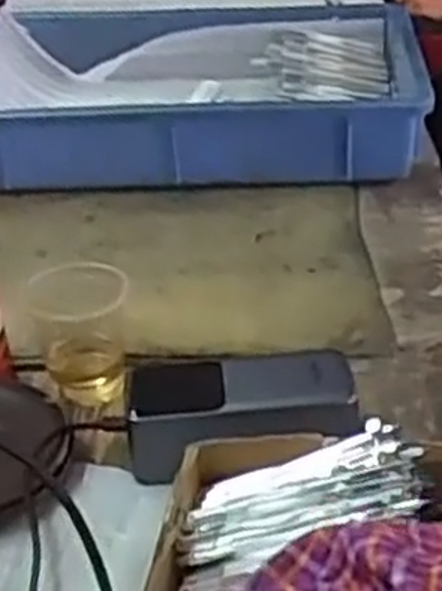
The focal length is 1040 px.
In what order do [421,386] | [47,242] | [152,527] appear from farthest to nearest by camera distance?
[47,242], [421,386], [152,527]

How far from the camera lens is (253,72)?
3.484 feet

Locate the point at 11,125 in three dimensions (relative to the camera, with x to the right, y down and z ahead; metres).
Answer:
(-0.169, -0.136, 0.858)

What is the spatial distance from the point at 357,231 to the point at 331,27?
0.306 meters

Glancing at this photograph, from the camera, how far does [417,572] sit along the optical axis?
0.291 metres

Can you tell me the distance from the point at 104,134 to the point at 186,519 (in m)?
0.460

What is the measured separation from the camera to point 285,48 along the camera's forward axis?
1037mm

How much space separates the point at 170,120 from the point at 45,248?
0.473 feet

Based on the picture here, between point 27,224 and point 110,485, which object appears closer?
point 110,485

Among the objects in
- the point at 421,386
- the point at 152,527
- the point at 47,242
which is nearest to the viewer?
the point at 152,527

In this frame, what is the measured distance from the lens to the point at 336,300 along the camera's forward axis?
730mm

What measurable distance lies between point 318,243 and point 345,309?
4.15 inches

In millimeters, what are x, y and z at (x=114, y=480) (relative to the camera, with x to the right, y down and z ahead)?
(-61, 106, 593)

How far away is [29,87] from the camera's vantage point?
3.484 feet

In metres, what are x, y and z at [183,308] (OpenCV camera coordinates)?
(-0.027, 0.010, 0.748)

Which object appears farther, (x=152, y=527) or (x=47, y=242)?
(x=47, y=242)

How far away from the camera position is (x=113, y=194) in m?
0.893

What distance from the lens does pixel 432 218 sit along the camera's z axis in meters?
0.842

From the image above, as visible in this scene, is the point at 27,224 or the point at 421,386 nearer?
the point at 421,386

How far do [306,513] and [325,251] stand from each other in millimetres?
376

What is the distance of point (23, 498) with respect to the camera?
554mm

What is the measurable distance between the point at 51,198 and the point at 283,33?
1.003 ft

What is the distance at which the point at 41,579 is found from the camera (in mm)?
524
